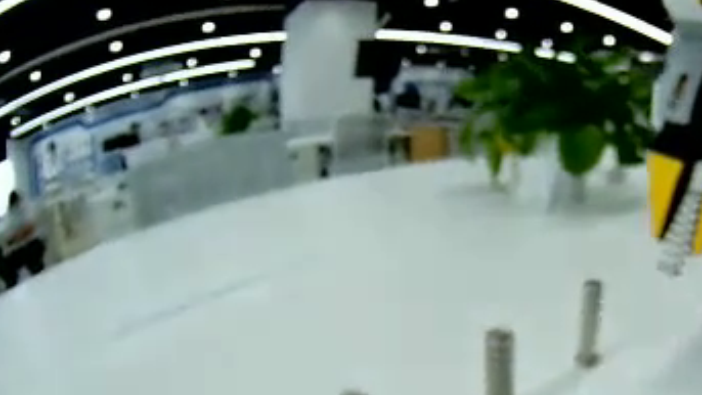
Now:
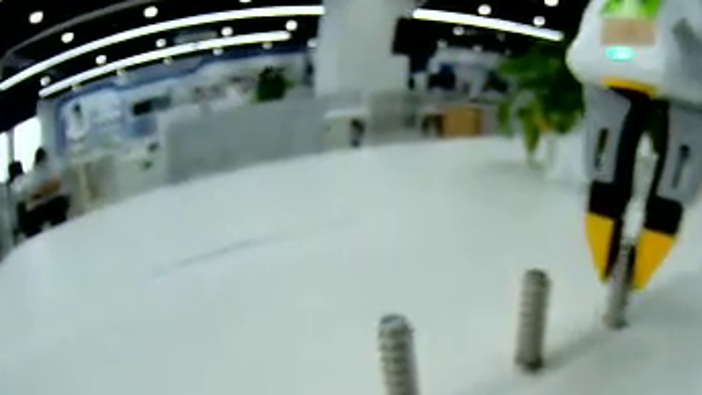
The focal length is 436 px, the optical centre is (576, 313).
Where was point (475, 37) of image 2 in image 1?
[439, 55]
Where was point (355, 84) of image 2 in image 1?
[320, 110]
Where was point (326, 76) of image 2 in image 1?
[291, 103]
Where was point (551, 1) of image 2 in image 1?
[512, 13]
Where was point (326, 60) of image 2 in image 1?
[290, 86]
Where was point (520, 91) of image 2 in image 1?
[482, 111]
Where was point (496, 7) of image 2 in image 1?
[457, 23]
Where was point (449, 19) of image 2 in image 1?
[411, 38]
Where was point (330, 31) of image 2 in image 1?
[293, 57]
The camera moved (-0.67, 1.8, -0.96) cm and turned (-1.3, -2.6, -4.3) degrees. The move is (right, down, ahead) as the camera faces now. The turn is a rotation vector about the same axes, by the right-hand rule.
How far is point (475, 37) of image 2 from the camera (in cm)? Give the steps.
Match in image 1: (439, 55)
Lens distortion: too large to triangulate
Depth by eye ~ 491.9 cm
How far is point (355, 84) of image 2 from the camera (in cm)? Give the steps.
Match in image 1: (320, 110)
Lens distortion: too large to triangulate
Depth by eye ~ 384.0 cm
